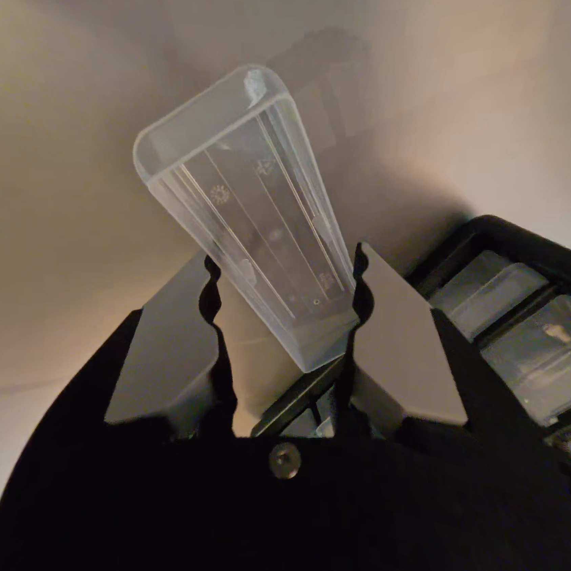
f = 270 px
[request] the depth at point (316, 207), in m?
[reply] About 0.132 metres from the camera.
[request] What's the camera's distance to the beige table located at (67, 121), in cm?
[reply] About 10.6 centimetres from the camera.
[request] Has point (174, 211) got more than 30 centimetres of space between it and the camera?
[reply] No
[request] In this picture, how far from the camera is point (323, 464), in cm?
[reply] About 5.1 centimetres.
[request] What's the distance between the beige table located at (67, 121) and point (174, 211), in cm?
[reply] Just about 5.1 centimetres.
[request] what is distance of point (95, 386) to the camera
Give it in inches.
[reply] Its depth is about 2.6 inches.
